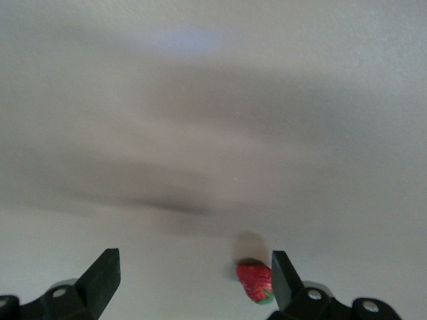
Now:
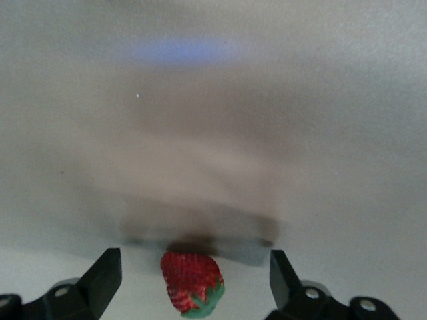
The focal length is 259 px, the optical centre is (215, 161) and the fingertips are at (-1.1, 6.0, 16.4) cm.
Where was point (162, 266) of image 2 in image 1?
[238, 273]
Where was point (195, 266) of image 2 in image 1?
[263, 272]
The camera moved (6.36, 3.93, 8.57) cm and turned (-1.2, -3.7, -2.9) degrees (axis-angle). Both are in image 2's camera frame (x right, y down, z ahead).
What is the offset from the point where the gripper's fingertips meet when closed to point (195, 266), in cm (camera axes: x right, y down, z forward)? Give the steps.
Same point in image 1: (263, 272)
Lens distortion: small
With the camera's turn undone = (263, 272) rotated by (1.2, 3.7, 2.9) degrees = (274, 270)
Disparity in x = 274 - 195 = 79 px
Pixels from centre = 274 - 215 = 59 px
Depth = (focal length · move right - pixels from centre · move ahead) / disparity = (259 · 6.36 - 59 · 8.57) / 79 = (1647.24 - 505.63) / 79 = 1141.61 / 79 = 14.5 cm
Right of the camera = (x - centre x) · depth / focal length = (195 - 215) · 14.5 / 259 = -1.1 cm
Down from the camera = (y - centre y) · depth / focal length = (266 - 161) · 14.5 / 259 = 5.9 cm
From the fingertips = (right, down, depth) - fingertips = (-1.1, 5.9, 14.5) - (-1.1, 6.0, 16.4) = (0.0, -0.1, -1.9) cm
Between the fingers? yes
